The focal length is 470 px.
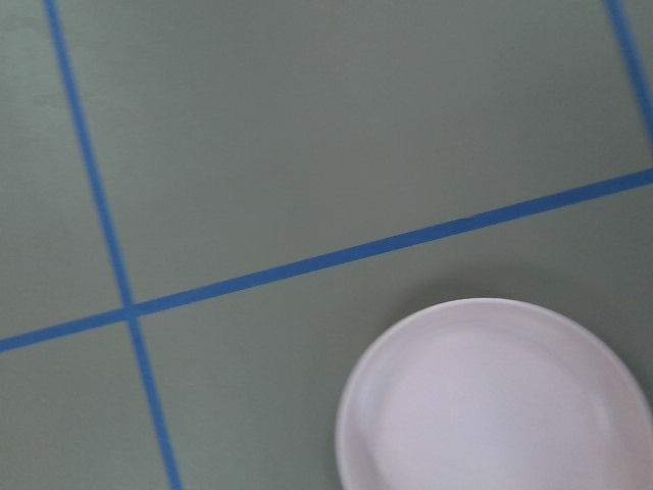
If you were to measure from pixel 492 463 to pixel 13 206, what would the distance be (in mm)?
418

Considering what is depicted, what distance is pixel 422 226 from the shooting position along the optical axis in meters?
0.340

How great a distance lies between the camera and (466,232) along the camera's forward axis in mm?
335

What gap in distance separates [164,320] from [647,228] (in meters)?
0.353

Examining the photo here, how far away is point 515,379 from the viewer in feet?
1.061

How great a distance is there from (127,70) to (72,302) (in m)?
0.189

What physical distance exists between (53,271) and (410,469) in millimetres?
316

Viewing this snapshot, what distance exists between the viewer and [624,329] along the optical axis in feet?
1.050

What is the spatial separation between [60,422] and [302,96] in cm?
32.3

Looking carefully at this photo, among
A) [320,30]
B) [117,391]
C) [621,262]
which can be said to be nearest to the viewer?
[621,262]

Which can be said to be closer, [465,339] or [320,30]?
[465,339]

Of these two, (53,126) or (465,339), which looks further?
(53,126)

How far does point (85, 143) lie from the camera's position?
0.378 meters

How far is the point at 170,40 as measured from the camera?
0.367 metres

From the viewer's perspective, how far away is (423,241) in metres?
0.340

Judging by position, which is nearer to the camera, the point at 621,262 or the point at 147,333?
the point at 621,262

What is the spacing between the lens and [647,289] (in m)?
0.318

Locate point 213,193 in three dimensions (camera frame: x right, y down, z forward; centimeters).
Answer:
(-8.6, -4.1, 36.2)

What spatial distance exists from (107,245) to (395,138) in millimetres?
239

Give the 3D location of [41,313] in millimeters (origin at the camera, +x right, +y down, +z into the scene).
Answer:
(-232, 54, 384)

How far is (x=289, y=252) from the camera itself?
0.354 meters

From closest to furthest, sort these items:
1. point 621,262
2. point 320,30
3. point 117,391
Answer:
1. point 621,262
2. point 320,30
3. point 117,391

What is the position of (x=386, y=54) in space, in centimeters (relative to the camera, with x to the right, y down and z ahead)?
(4.3, -13.9, 34.3)
